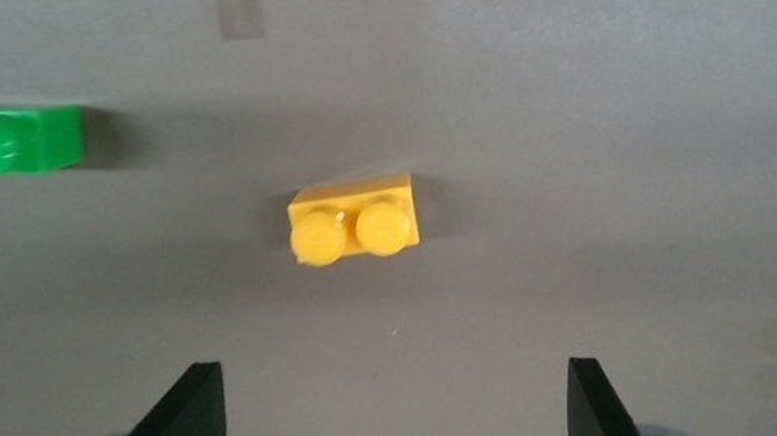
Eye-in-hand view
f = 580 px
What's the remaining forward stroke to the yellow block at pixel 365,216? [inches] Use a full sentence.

The forward distance from the fingertips along the tool axis to the yellow block at pixel 365,216 is 4.7 in.

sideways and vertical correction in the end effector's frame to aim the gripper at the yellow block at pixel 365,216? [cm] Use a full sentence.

Aligning the claw with the yellow block at pixel 365,216 in the gripper's frame takes 2.4 cm to the left and 2.0 cm up.

